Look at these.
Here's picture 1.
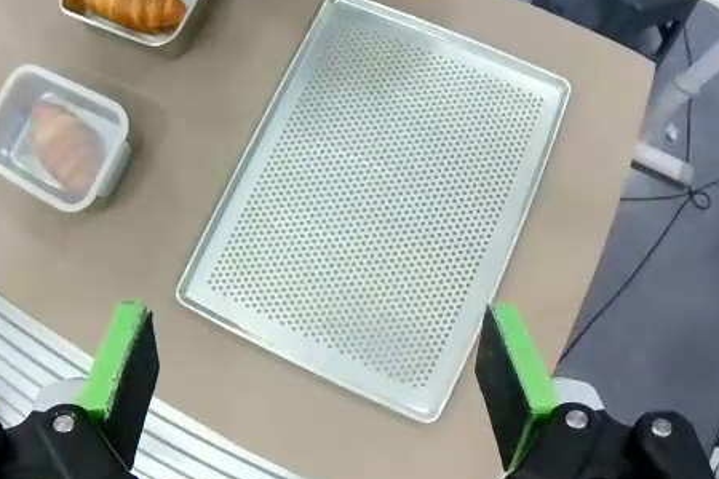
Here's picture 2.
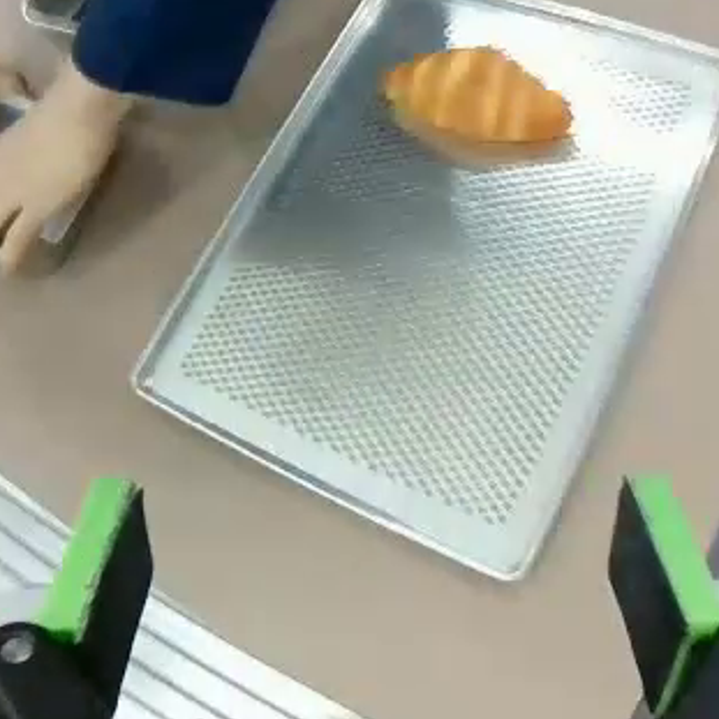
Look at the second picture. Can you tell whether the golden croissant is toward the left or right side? Right
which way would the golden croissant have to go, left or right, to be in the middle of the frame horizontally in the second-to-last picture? Right
